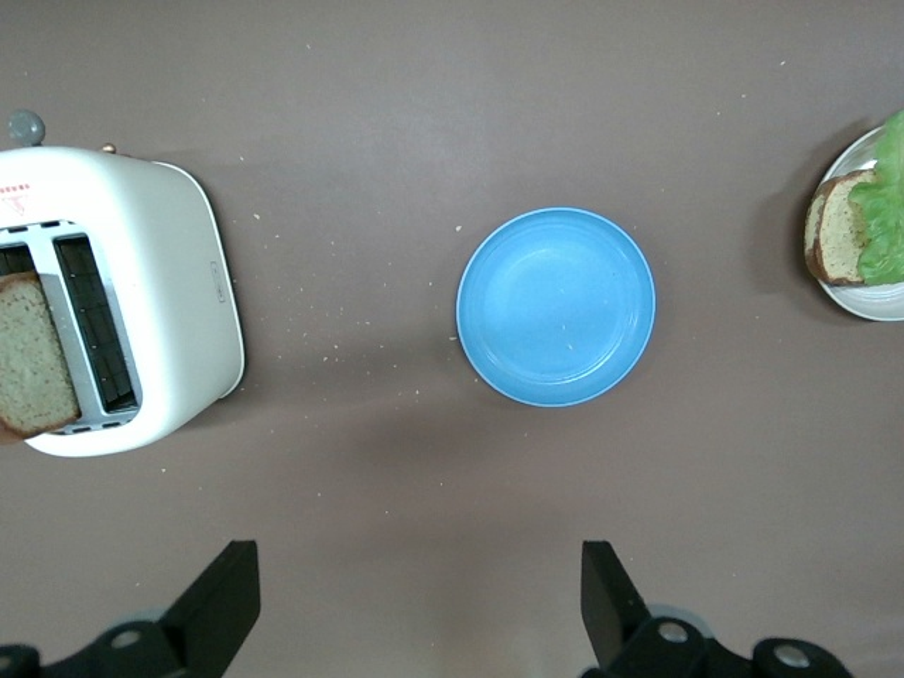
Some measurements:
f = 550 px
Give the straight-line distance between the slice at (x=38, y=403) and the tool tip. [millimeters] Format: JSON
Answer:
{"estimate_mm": 337}
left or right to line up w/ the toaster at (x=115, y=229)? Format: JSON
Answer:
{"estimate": "left"}
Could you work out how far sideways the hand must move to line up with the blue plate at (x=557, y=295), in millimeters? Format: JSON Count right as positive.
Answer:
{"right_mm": 111}
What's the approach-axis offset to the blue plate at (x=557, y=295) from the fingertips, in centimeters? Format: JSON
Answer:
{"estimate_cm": 39.9}
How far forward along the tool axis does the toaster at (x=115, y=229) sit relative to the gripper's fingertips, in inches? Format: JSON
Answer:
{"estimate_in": 8.7}
